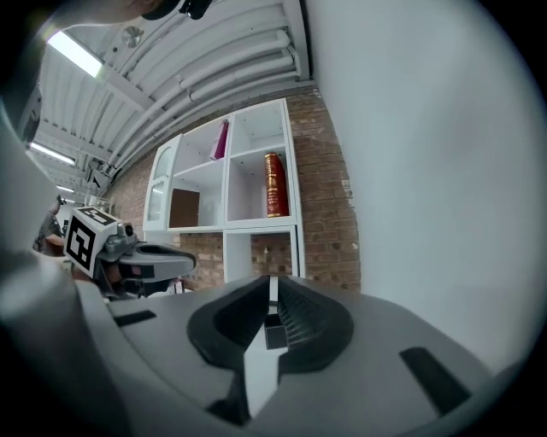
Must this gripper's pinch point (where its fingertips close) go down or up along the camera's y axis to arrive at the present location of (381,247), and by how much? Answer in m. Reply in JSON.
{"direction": "down", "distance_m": 0.072}

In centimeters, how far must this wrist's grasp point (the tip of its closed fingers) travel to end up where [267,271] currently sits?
68.5

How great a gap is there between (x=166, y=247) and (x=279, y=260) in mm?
621

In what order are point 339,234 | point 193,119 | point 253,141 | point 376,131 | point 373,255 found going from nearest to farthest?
point 376,131 < point 373,255 < point 339,234 < point 253,141 < point 193,119

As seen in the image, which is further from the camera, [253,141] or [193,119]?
[193,119]

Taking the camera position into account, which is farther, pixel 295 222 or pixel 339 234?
pixel 339 234

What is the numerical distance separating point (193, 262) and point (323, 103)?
4.180ft

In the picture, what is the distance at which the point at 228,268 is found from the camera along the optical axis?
18.78 inches

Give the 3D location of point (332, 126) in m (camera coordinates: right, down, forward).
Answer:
(0.413, -0.628, 0.764)

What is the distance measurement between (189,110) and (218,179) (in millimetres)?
1137

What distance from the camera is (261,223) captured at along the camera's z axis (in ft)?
1.518

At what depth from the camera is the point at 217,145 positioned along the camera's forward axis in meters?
0.554

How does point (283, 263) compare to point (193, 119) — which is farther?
point (193, 119)

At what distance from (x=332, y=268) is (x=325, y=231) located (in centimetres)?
21.0

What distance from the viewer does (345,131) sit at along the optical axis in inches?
23.48

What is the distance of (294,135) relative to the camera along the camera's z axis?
0.826 metres

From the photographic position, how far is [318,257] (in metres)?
0.675

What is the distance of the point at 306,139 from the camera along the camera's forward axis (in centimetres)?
79.7

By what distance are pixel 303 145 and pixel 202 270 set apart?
1149 mm

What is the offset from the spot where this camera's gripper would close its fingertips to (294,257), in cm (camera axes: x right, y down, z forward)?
(7.5, 8.5, 30.2)

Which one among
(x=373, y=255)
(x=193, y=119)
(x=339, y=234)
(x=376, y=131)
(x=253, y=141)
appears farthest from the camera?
(x=193, y=119)

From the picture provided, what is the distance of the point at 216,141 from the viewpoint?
1.839 ft

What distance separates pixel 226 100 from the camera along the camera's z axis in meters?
1.022

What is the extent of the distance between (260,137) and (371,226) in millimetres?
833

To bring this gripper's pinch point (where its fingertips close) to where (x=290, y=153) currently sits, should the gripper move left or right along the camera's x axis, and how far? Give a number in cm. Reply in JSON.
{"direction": "right", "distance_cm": 7.1}

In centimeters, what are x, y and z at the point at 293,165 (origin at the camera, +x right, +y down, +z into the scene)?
(7.5, -18.9, 46.4)

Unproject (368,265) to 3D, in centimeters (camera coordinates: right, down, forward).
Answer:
(45.6, 24.3, 51.4)
